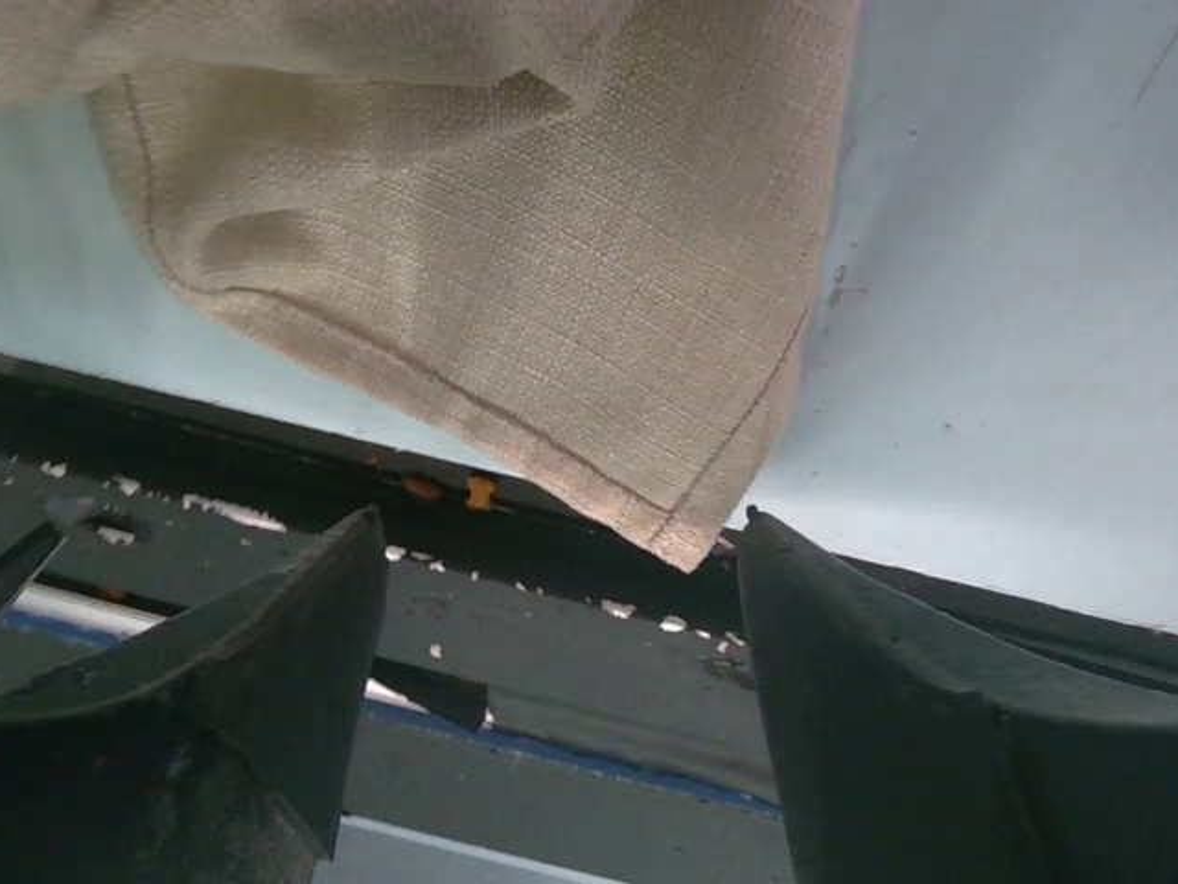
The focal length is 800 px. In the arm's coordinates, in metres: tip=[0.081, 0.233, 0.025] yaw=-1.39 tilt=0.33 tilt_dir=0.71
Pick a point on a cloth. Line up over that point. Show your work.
Cloth: pixel (479, 194)
Going straight down, the gripper lands at: (572, 492)
Error right in the picture ≈ -0.017 m
Error up in the picture ≈ 0.058 m
Picture right, in the arm's axes = (cos(yaw), sin(yaw)) = (cos(-1.39), sin(-1.39)) = (0.180, -0.984)
Picture up, in the arm's axes = (-sin(yaw), cos(yaw)) = (0.984, 0.180)
Move = error right * picture right + error up * picture up = -0.017 * (0.180, -0.984) + 0.058 * (0.984, 0.180) = (0.054, 0.027) m
Goal = tip + move = (0.081, 0.233) + (0.054, 0.027) = (0.135, 0.260) m
Distance to move = sqrt(0.054^2 + 0.027^2) = 0.060 m
Lined up already (within 0.02 m)? 0.060 >= 0.02, so no
